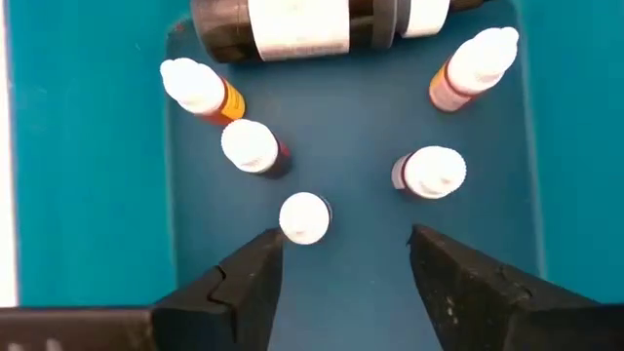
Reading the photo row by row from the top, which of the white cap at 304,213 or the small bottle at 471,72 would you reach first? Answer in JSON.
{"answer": "the small bottle"}
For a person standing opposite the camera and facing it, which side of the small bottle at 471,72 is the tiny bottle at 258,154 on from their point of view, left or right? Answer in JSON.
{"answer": "right"}
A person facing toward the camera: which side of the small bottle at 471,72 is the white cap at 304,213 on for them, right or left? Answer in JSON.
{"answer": "right"}
